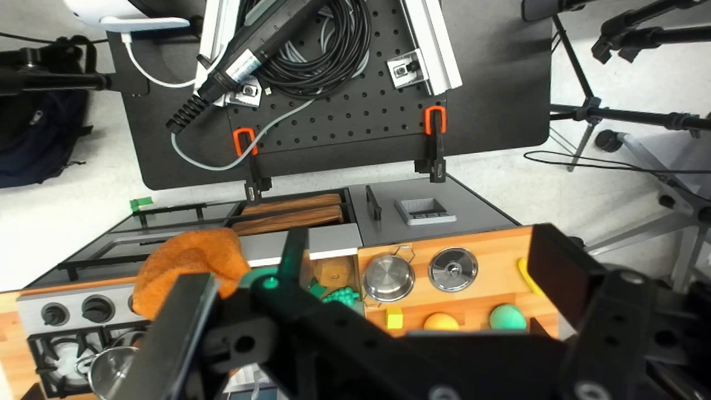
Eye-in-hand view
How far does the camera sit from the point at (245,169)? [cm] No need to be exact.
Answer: It's about 59cm away.
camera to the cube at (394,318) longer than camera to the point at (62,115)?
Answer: no
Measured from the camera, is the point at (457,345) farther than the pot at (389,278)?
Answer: no
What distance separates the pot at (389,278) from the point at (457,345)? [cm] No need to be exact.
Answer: approx 71cm
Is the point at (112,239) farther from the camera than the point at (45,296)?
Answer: yes
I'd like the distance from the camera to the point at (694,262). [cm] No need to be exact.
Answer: Maybe 138cm.
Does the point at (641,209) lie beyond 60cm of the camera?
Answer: yes
